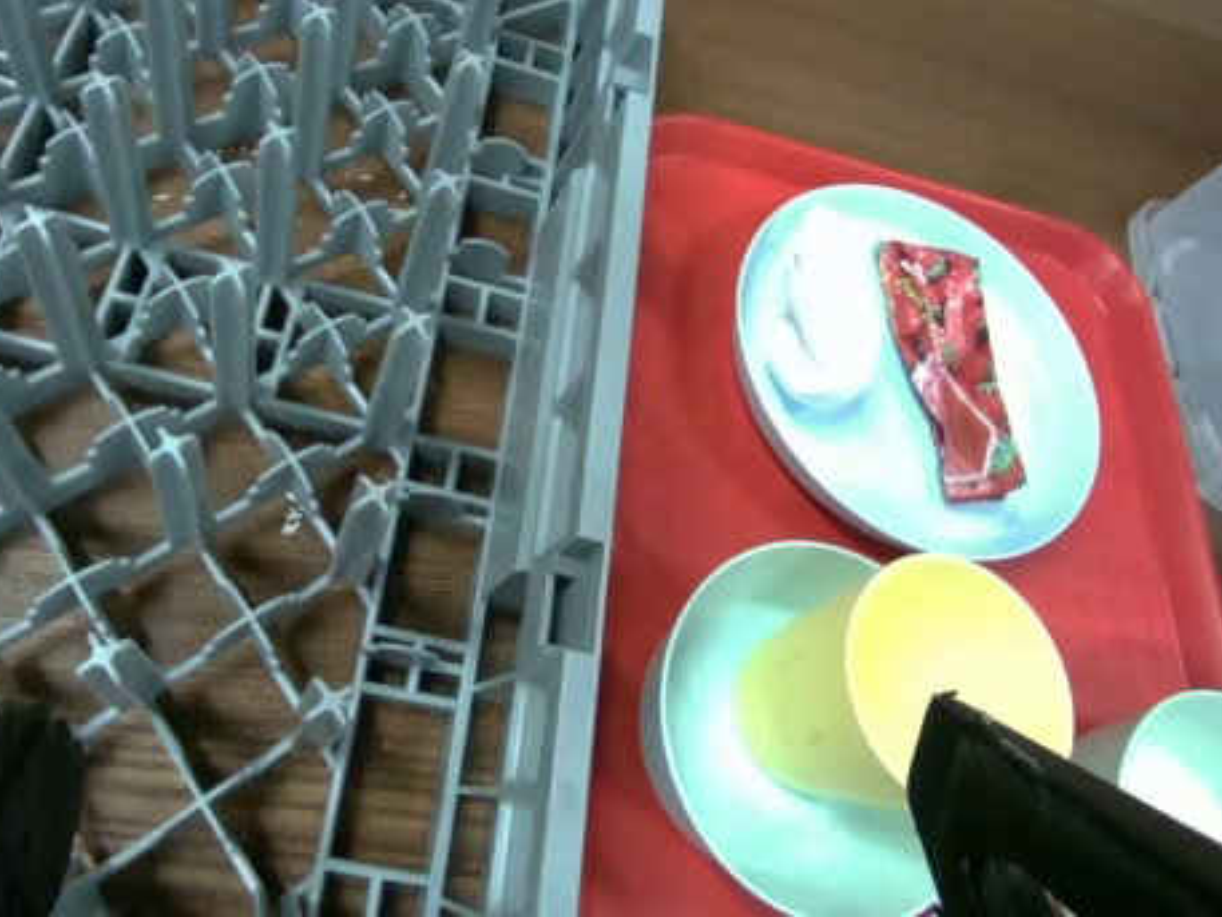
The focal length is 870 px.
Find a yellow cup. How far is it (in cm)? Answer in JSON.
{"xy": [937, 632], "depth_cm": 25.4}
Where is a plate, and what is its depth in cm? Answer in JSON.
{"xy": [854, 447], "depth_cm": 37.4}
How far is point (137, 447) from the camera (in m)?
0.28
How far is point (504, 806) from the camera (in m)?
0.23
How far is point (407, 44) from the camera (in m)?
0.37
